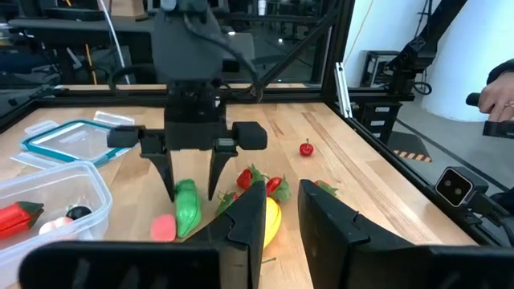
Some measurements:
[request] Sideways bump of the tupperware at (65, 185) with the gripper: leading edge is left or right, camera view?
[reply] Left
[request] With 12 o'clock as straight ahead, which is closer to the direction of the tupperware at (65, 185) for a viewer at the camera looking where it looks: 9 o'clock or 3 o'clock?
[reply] 9 o'clock
